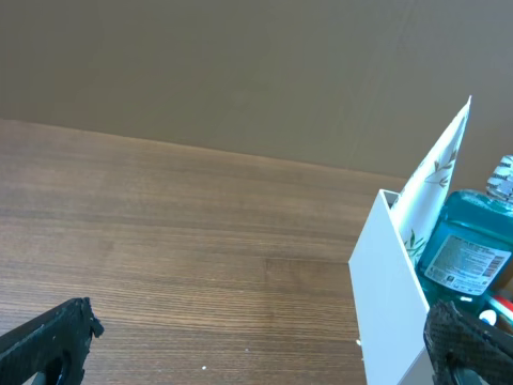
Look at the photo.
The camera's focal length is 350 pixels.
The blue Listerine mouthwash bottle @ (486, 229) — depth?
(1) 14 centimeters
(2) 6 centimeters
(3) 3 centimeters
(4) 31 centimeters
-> (4)
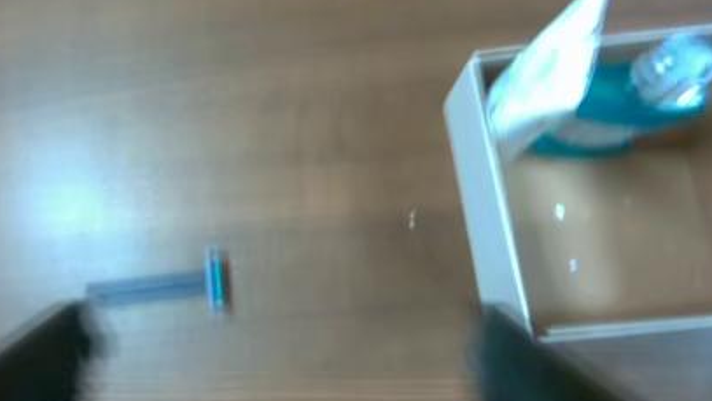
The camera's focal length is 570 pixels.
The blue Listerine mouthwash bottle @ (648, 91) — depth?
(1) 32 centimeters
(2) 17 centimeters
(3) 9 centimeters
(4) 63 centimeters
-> (1)
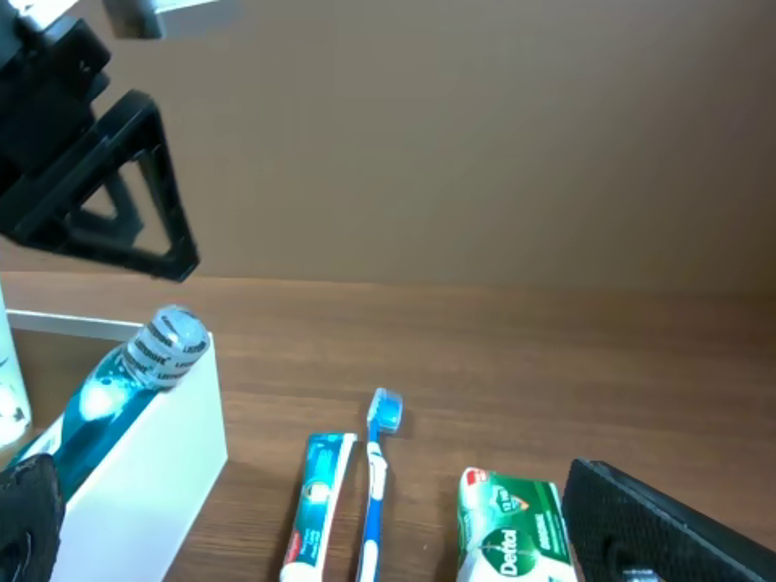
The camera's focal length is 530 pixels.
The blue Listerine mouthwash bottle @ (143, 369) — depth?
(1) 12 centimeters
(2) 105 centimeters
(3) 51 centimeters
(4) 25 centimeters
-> (4)
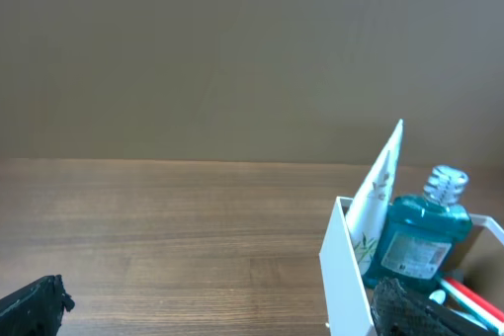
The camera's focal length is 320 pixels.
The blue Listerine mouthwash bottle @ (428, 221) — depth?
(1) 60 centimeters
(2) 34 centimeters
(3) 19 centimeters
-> (2)
